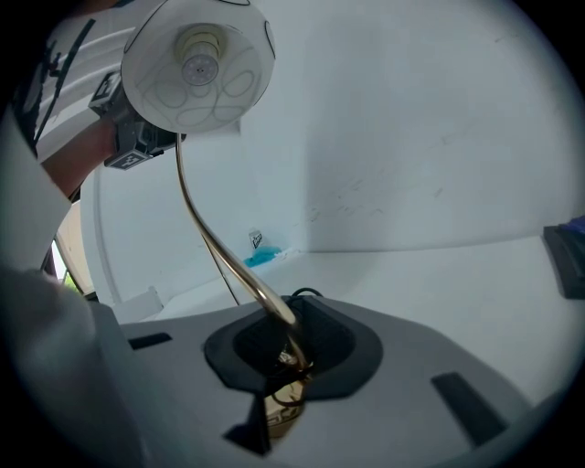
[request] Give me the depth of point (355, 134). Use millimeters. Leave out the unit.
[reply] 263
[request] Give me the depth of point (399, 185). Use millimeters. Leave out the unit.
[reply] 226
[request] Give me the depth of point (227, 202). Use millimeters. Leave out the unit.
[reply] 670
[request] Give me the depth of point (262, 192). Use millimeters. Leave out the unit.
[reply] 688
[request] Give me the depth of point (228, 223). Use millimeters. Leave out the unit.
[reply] 665
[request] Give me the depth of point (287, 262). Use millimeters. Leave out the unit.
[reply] 494
